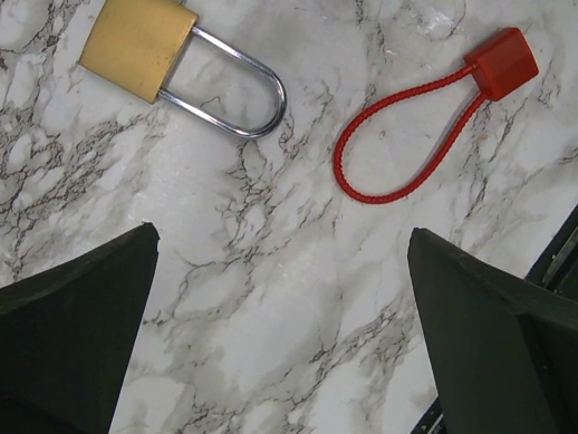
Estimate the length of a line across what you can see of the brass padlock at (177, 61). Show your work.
Actual span ≈ 11.5 cm
Opposite edges: (98, 15), (280, 120)
Span in pixels = sqrt((280 - 98)^2 + (120 - 15)^2) = 210 px
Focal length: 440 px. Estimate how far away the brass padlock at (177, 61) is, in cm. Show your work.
Distance from the camera = focal length * actual span / span in pixels = 440 * 11.5 / 210 = 24.1 cm
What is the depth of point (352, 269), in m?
0.300
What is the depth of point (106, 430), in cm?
11.3
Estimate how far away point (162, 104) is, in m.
0.263
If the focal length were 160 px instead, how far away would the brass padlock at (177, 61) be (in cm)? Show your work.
Distance from the camera = focal length * actual span / span in pixels = 160 * 11.5 / 210 = 8.8 cm
